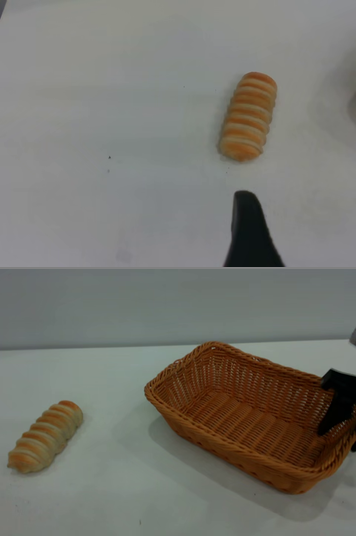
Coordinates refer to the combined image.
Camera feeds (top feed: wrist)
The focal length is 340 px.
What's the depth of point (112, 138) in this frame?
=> approx. 0.501 meters
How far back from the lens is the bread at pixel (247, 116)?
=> approx. 0.486 meters
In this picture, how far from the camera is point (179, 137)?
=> approx. 0.508 meters
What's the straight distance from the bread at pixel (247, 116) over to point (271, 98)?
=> approx. 0.056 meters
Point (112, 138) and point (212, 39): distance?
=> approx. 0.253 meters
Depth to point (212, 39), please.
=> approx. 0.600 meters
